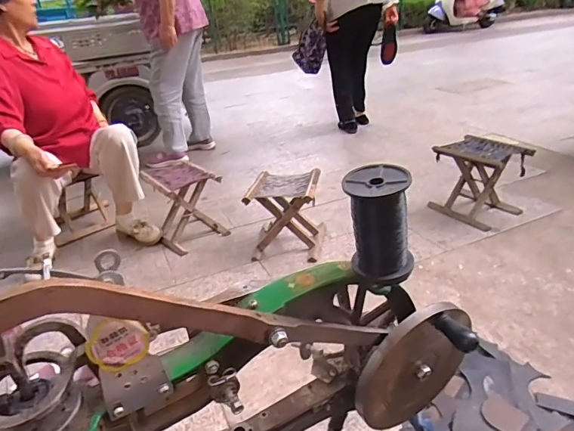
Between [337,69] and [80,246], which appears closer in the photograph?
[80,246]

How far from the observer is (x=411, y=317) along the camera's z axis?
1.550 feet

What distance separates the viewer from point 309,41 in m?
2.49

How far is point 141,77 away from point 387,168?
254.0cm

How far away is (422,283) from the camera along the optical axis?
1.30 metres

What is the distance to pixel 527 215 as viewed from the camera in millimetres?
1566

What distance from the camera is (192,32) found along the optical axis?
7.374ft

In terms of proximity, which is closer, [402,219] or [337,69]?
[402,219]

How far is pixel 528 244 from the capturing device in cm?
147.2

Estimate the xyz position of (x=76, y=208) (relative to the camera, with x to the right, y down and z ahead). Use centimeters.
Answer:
(-98.3, -3.4, 201.3)

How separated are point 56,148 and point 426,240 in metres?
1.41

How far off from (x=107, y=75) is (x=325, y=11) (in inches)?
51.57

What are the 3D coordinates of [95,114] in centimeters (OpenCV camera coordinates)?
(-81.5, -42.9, 183.4)

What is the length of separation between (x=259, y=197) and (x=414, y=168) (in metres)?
0.94

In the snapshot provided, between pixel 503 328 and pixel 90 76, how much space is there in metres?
2.43

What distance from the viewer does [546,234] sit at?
1498 millimetres

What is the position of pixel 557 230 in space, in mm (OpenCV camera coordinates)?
(946, 51, 1505)

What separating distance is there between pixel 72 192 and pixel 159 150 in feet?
1.95

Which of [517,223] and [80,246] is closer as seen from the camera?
[517,223]

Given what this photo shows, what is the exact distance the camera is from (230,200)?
2007 mm

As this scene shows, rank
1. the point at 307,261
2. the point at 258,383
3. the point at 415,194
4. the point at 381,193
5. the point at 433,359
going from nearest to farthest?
the point at 381,193
the point at 433,359
the point at 258,383
the point at 307,261
the point at 415,194

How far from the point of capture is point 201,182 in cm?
172.2

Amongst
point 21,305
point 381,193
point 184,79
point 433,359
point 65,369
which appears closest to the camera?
point 21,305
